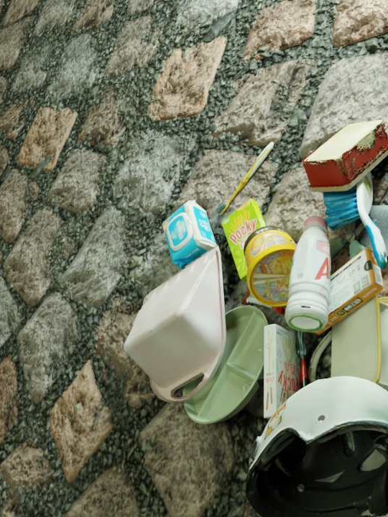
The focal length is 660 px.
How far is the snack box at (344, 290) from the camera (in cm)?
105.7
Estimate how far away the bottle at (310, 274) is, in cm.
106.9
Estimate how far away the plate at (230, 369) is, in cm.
119.1
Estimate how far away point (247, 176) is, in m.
1.376
